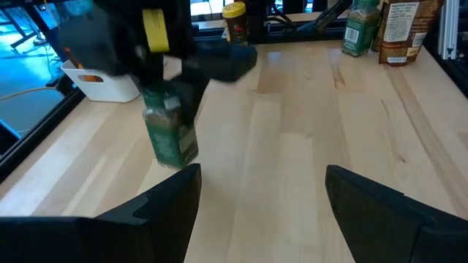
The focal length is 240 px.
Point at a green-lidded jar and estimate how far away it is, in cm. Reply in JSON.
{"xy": [364, 12], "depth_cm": 42.6}
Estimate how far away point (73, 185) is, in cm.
34.8
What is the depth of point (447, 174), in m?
0.276
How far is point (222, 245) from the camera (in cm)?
25.7
